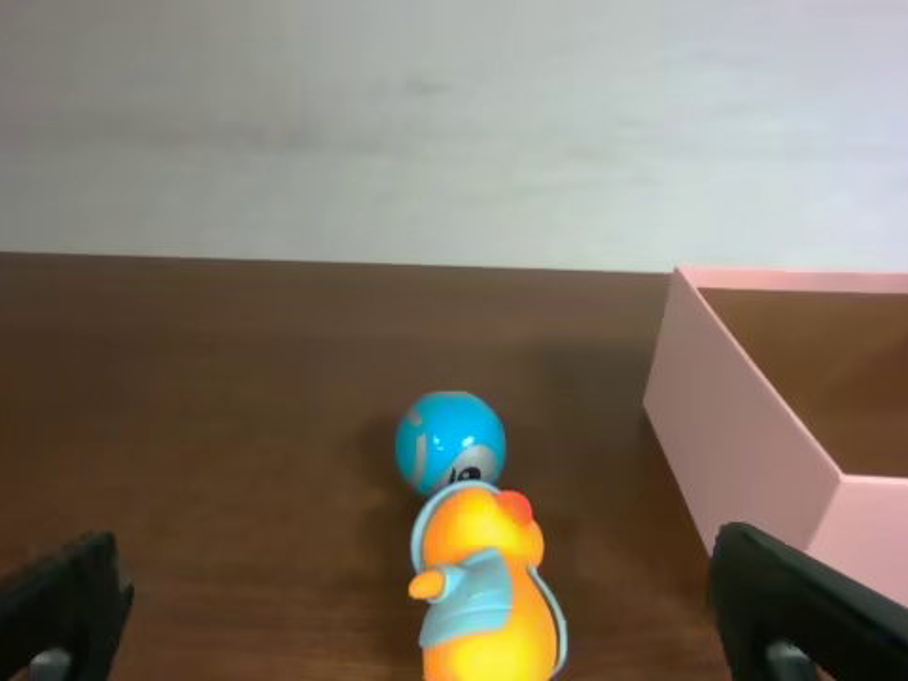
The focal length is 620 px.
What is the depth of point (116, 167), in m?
0.609
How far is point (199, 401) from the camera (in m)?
0.425
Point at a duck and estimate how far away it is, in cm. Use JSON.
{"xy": [494, 632], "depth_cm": 22.2}
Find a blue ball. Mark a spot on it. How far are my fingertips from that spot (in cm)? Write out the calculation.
Where the fingertips would meet: at (417, 559), depth ~ 9.5 cm
Blue ball: at (449, 432), depth ~ 31.5 cm
Ahead = object depth - fingertip depth = 31.5 - 9.5 = 22.0 cm
Right of the fingertips ~ 1.4 cm
Down from the fingertips ~ 1.2 cm
Distance = sqrt(ahead**2 + right**2 + down**2) = sqrt(22.0**2 + 1.4**2 + 1.2**2) = 22.1 cm
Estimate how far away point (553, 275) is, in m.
0.616
